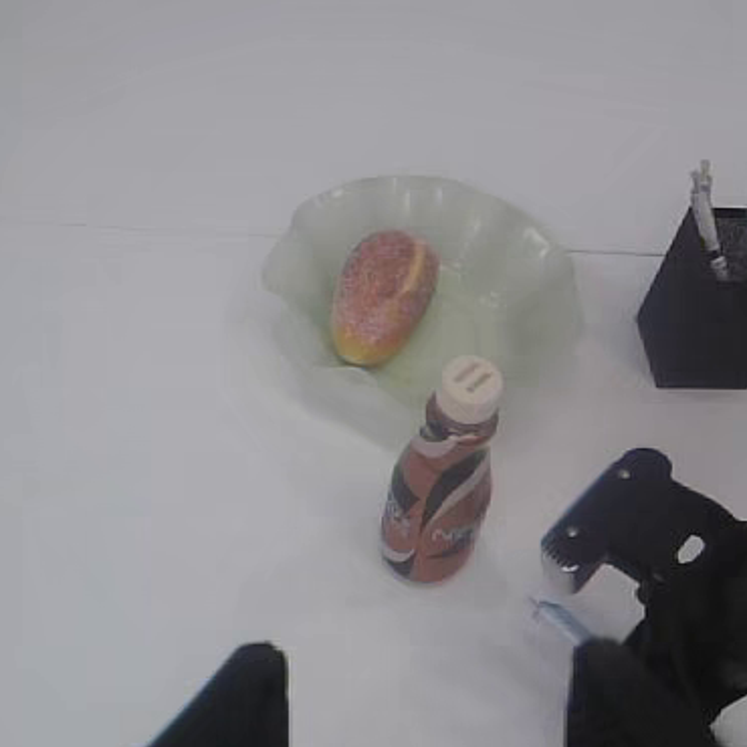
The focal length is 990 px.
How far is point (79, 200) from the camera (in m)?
0.748
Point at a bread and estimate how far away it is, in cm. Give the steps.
Pixel: (384, 291)
Opposite edges: (349, 359), (411, 234)
Apparent size = √((411 − 349)² + (359 − 234)²) = 140 px
Actual size ≈ 9.8 cm
Depth = focal length × actual size / apparent size = 990 × 9.8 / 140 = 69.3 cm
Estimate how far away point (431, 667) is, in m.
0.569
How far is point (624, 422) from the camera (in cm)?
69.3
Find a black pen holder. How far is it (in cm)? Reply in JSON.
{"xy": [713, 332], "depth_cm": 66.9}
